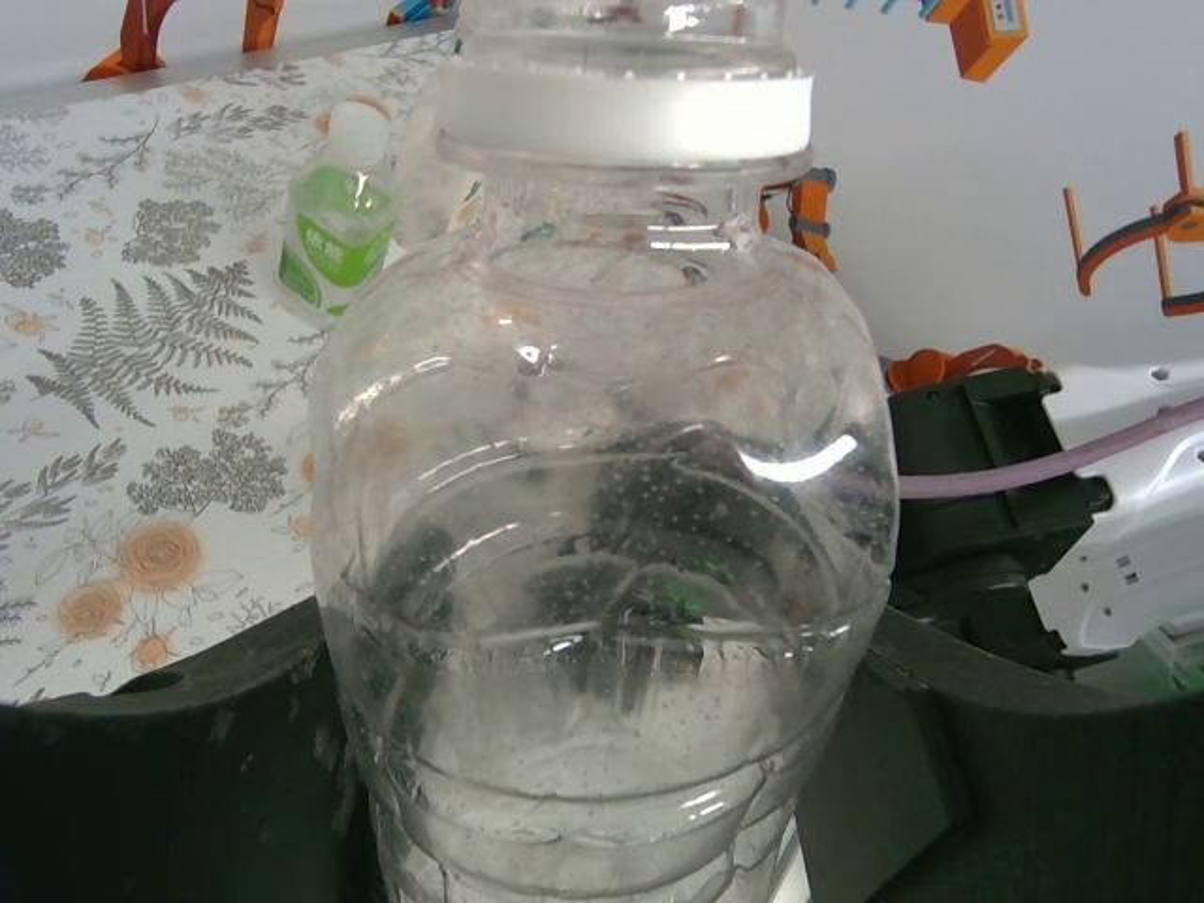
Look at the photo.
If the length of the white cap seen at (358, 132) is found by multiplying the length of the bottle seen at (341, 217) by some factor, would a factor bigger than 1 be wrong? Yes
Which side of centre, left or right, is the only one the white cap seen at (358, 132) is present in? Left
